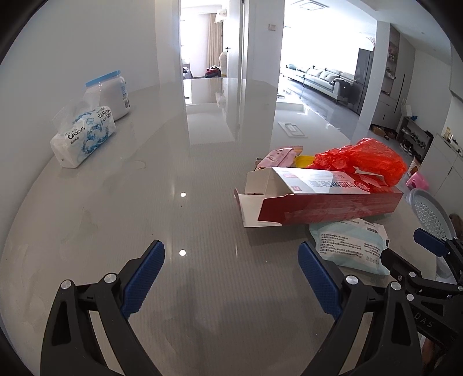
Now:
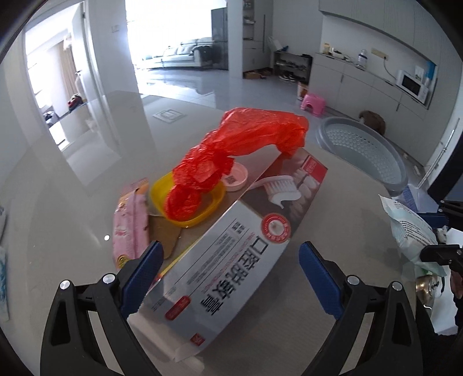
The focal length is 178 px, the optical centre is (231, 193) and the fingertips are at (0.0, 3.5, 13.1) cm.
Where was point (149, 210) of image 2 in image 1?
[293, 163]
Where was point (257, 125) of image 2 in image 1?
[380, 153]
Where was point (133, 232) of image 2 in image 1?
[278, 163]
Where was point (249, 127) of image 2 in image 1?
[376, 152]
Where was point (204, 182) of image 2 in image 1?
[336, 170]
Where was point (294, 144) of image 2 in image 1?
[394, 176]
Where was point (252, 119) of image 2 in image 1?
[379, 148]
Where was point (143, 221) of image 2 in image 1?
[289, 164]
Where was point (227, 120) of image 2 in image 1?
[364, 142]
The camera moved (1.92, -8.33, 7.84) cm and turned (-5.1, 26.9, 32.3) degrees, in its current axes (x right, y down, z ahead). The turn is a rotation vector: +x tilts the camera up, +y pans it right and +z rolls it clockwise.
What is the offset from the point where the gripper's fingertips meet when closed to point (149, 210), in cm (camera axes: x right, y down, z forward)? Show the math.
In image 1: (293, 163)
Lens distortion: too large to triangulate
Depth by eye ≈ 17.6 cm
Right of the camera ≈ -8.9 cm
Down from the camera ≈ 1.9 cm
From the fingertips = (right, down, depth) - fingertips = (-8.9, 1.9, 17.6) - (0.0, 3.5, 13.1) = (-8.9, -1.6, 4.5) cm
Between the fingers? no
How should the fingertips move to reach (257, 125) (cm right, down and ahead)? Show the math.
In image 1: (380, 153)
Lens distortion: too large to triangulate
Depth by eye ≈ 13.7 cm
Right of the camera ≈ 2.1 cm
Down from the camera ≈ -5.5 cm
From the fingertips = (right, down, depth) - fingertips = (2.1, -5.5, 13.7) - (0.0, 3.5, 13.1) = (2.1, -9.0, 0.6) cm
Between the fingers? no
